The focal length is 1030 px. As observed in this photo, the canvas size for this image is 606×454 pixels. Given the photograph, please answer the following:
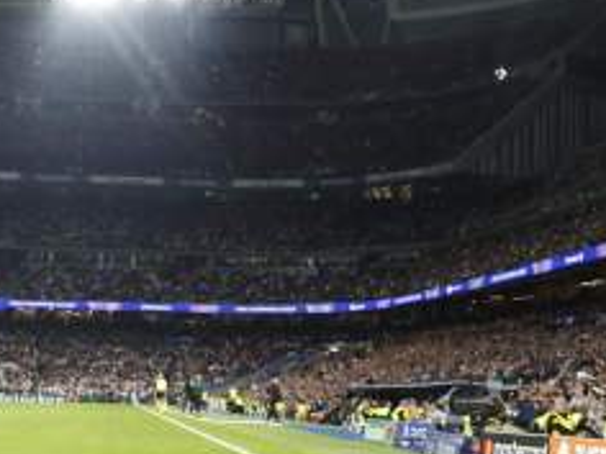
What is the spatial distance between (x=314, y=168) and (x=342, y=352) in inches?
542

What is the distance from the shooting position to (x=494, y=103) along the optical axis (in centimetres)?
6394

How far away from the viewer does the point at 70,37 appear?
2796 inches

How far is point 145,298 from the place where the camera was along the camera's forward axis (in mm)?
64603

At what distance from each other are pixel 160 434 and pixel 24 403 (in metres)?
31.4

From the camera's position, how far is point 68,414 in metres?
37.6

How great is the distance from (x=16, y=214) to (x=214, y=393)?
768 inches

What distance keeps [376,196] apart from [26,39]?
26.0 meters

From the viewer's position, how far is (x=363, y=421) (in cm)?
3323

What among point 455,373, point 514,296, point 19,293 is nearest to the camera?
point 455,373

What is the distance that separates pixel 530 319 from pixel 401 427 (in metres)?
24.3

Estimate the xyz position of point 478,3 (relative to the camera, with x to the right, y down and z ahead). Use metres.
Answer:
(9.96, -12.52, 59.28)

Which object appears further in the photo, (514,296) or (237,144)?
(237,144)

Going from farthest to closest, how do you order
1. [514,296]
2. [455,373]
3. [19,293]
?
1. [19,293]
2. [514,296]
3. [455,373]

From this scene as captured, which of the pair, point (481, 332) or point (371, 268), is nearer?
point (481, 332)

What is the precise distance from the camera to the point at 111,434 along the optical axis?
23602 millimetres

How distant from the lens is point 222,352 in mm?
65427

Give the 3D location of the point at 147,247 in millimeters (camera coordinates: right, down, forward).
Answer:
(-10309, 1436, 68583)

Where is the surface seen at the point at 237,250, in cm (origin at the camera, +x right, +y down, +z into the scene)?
(-433, 160, 6843)

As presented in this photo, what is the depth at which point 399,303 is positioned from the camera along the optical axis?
5718 cm

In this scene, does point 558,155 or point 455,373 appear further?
point 558,155

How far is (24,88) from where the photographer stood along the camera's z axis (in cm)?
7107

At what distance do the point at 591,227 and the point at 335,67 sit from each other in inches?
1160
